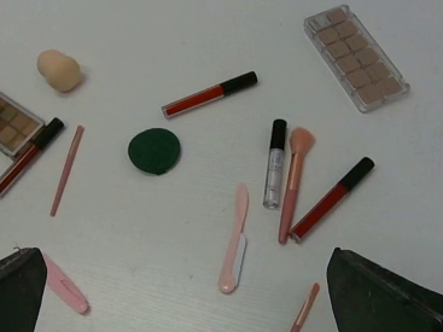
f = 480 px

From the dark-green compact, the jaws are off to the right as seen in the photo.
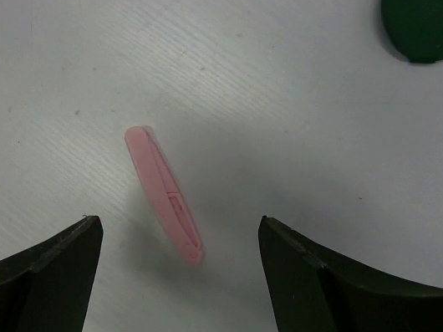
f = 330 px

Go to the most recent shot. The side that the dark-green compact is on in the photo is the right.
